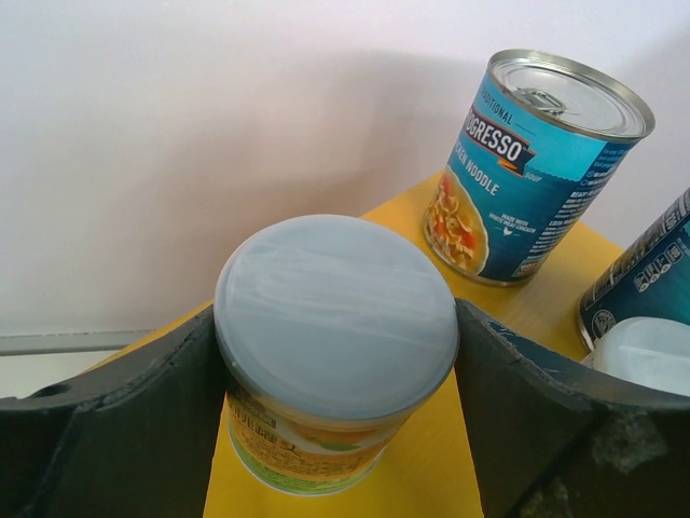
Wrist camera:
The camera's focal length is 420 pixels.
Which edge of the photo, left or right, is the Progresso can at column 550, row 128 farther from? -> left
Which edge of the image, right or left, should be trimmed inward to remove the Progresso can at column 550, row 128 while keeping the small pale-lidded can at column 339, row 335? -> right
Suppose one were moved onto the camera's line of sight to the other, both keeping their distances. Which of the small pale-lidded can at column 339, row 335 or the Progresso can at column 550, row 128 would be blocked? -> the Progresso can
